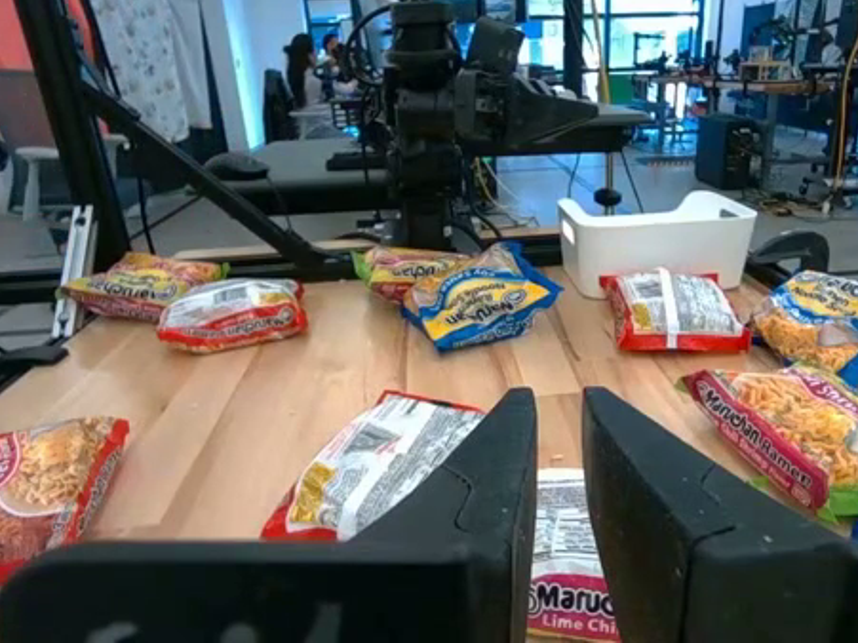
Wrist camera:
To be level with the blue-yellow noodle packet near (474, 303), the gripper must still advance 40.5 cm.
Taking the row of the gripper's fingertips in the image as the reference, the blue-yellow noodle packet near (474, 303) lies above it.
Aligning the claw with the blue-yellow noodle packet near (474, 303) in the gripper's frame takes 3.9 cm left and 13.1 cm down.
